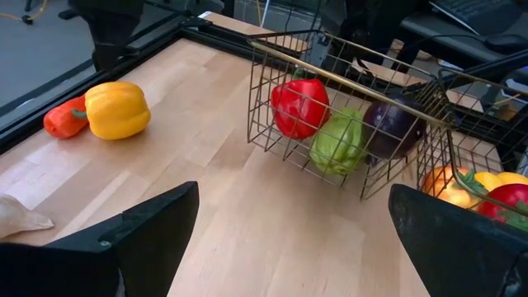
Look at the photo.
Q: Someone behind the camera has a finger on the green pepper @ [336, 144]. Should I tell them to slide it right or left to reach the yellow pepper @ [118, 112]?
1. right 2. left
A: 2
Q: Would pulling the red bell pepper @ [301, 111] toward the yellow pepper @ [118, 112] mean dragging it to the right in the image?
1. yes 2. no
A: 2
